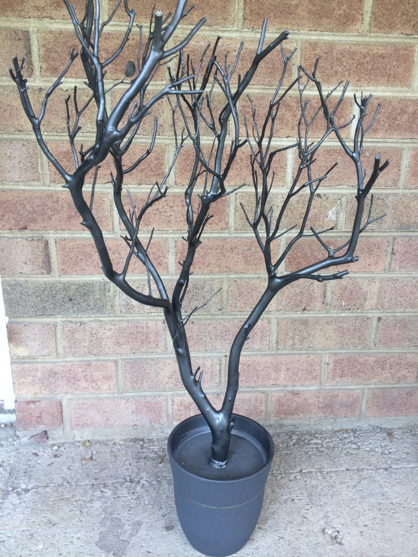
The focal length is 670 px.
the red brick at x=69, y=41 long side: 19.8 centimeters.
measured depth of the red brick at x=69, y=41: 105.3 centimeters.
